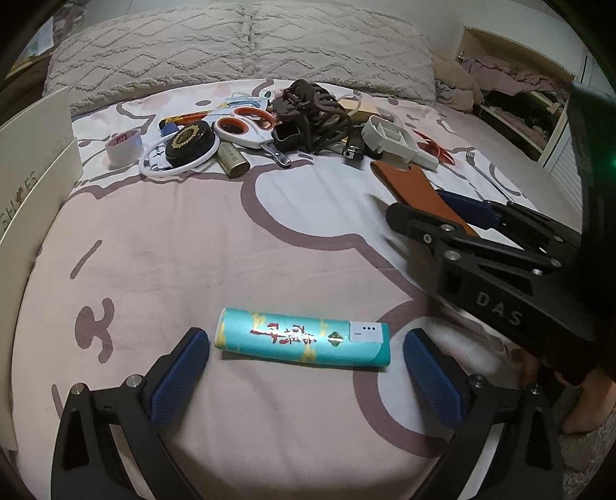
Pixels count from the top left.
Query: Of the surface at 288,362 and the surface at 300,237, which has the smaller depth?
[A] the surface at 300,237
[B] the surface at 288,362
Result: [B] the surface at 288,362
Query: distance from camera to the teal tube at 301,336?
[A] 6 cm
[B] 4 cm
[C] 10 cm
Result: [C] 10 cm
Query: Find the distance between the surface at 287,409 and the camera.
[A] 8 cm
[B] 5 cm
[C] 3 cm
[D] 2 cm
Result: [A] 8 cm
